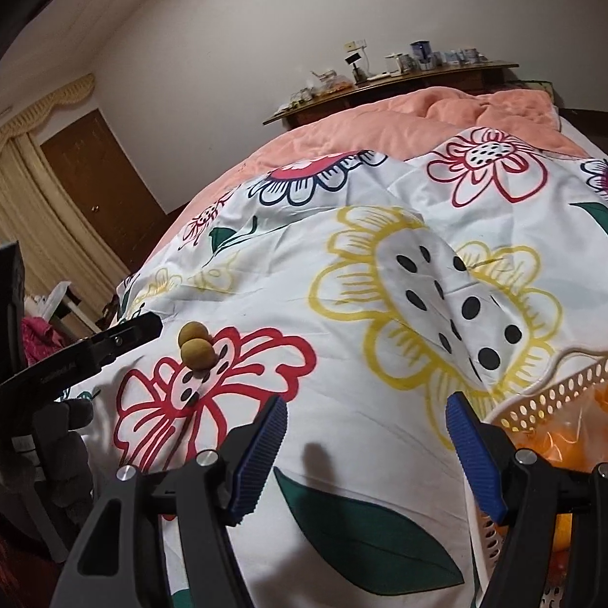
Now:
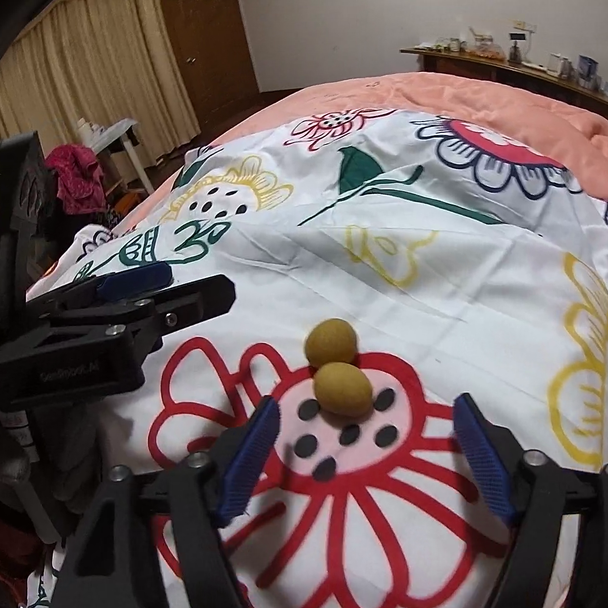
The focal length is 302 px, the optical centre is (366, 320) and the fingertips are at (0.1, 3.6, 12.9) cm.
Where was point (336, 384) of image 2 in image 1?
[189, 350]
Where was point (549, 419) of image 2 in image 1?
[309, 305]
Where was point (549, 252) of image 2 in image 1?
[325, 216]
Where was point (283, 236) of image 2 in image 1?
[165, 299]
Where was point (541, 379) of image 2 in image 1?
[306, 287]
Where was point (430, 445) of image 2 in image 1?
[242, 358]
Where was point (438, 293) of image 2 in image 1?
[249, 283]
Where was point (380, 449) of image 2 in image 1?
[219, 375]
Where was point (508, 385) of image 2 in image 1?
[284, 301]
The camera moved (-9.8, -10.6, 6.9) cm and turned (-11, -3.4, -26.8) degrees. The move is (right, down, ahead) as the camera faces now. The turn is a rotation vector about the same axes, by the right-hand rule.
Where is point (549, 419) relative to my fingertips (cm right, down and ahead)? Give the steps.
Match in image 1: (309, 305)
Lens distortion: too large to triangulate
Depth by eye ≈ 12.1 cm
Right of the camera ≈ 8.9 cm
Down from the camera ≈ 4.8 cm
Offset = (right, down, depth) − fingertips = (8.9, 4.8, 12.1) − (0.1, 3.6, 12.9) = (8.8, 1.2, -0.8) cm
Would the fingertips close on that exact spot? no
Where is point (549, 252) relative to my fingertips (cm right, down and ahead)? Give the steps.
Match in image 1: (325, 216)
Lens distortion: too large to triangulate
Depth by eye ≈ 18.8 cm
Right of the camera ≈ 13.5 cm
Down from the camera ≈ -5.0 cm
Offset = (right, down, depth) − fingertips = (13.5, -5.0, 18.8) − (0.1, 3.6, 12.9) = (13.4, -8.6, 5.9) cm
Would the fingertips close on that exact spot? no
